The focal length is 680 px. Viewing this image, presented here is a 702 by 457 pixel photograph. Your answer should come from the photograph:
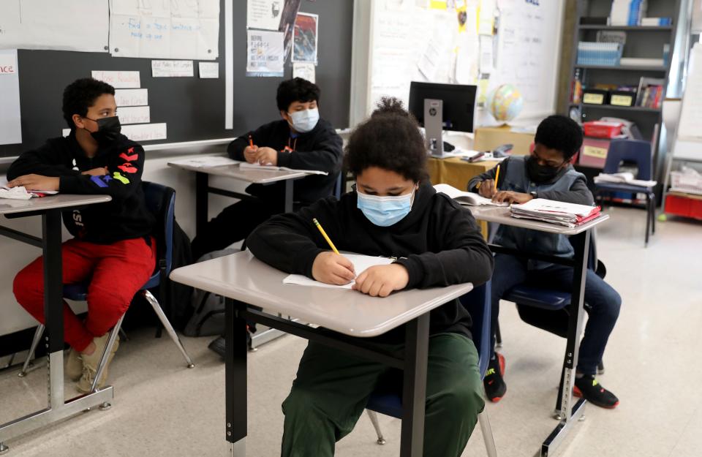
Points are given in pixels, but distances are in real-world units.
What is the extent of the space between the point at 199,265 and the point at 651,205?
4453 millimetres

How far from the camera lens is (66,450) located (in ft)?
7.02

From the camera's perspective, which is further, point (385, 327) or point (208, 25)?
point (208, 25)

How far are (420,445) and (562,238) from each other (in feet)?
4.26

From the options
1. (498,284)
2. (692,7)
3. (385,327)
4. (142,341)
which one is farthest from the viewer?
(692,7)

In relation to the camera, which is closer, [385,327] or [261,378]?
[385,327]

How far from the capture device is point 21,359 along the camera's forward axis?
9.16 feet

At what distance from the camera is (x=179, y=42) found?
3150 millimetres

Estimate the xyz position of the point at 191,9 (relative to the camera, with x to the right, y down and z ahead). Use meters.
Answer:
(-0.74, -1.02, 3.16)

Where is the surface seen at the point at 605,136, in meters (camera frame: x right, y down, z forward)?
(2.32, -0.84, 6.18)

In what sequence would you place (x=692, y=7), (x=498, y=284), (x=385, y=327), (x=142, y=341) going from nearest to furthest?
(x=385, y=327)
(x=498, y=284)
(x=142, y=341)
(x=692, y=7)

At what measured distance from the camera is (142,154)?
103 inches

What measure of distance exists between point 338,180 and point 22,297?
1574 millimetres

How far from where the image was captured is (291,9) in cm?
367

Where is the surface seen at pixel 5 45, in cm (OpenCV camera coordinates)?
(-128, -68, 251)

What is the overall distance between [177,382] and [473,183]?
55.1 inches

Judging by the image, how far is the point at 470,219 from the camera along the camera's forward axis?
1.68 m

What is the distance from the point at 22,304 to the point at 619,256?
3774 mm

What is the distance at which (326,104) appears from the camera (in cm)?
404

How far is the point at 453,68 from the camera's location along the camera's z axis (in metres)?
5.21

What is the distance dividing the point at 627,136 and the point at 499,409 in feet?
15.0

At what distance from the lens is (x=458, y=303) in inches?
65.9

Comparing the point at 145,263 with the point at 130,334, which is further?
the point at 130,334
